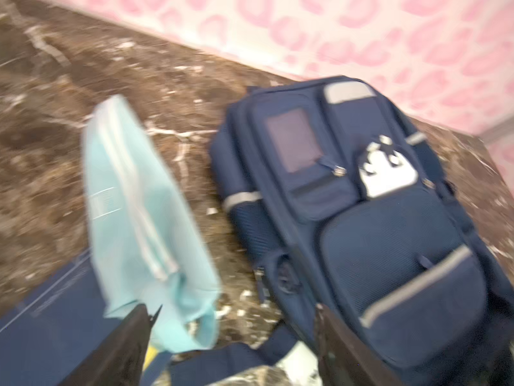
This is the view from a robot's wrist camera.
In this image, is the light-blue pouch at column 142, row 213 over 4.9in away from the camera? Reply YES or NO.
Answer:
YES.
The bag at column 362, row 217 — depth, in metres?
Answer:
0.303m.
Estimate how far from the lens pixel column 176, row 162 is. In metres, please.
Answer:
0.281m.
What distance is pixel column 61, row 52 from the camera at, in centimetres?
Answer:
27.3cm.
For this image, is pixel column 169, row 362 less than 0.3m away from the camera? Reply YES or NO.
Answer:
YES.
